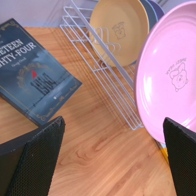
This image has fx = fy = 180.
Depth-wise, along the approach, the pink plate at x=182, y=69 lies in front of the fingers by 13.3 centimetres.
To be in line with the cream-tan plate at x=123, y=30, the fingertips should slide 2.3 centimetres to the right.
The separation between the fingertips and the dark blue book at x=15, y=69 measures 28.5 centimetres.
